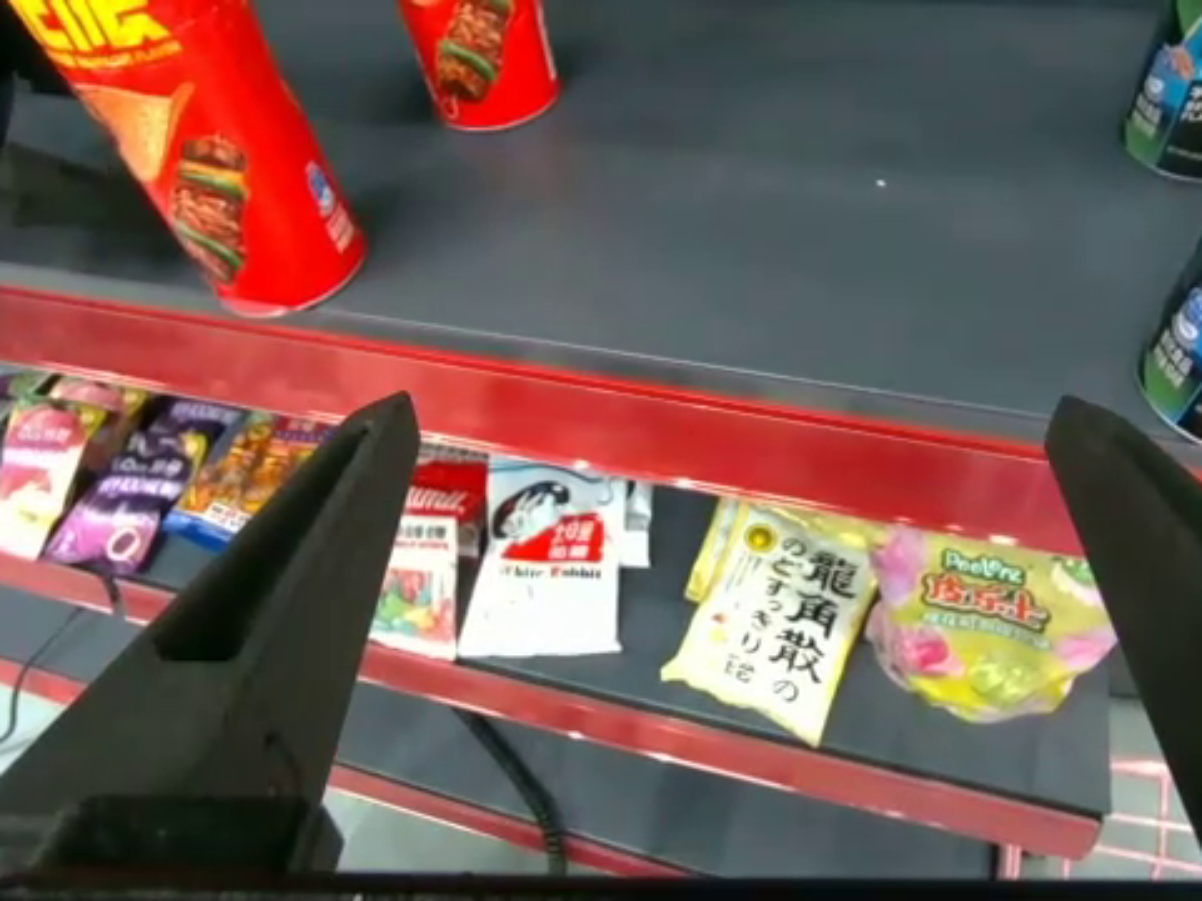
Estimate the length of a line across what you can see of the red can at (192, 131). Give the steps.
Real span ~ 6.1 cm
Opposite edges: (134, 173), (276, 72)
Span in the image = sqrt((276 - 134)**2 + (173 - 72)**2) = 174 px
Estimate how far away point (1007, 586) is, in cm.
52.8
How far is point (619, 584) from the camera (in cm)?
72.2
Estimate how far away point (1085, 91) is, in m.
0.39
